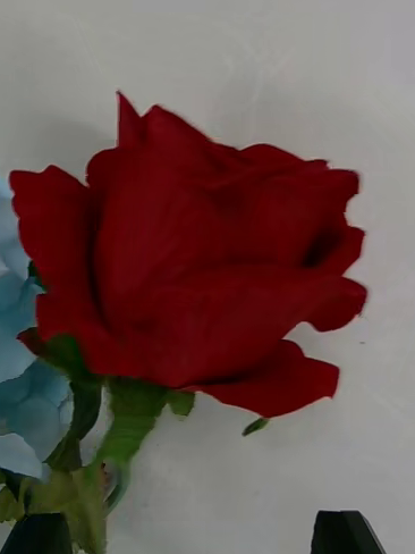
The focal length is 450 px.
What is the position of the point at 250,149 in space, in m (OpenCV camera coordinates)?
(0.012, -0.038, 0.136)

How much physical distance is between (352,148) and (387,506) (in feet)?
0.405

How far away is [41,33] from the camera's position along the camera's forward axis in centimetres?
13.8

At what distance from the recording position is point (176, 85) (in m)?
0.140

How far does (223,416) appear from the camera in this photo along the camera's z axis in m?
0.152

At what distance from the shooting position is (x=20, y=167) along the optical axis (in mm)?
142

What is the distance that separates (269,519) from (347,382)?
0.058 m

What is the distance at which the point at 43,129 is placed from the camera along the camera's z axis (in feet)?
0.463

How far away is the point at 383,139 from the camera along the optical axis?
5.58 inches

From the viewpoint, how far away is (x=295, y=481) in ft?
0.509

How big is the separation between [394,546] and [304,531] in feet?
0.107

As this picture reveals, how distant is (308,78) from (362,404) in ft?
0.348

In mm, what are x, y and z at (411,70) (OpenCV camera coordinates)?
(60, -61, 139)

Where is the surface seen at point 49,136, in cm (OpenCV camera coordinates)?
(-5.0, -4.4, 14.1)

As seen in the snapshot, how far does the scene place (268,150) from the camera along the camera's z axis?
0.441ft

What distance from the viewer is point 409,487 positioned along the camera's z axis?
0.509ft

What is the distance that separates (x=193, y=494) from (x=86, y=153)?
0.123 meters
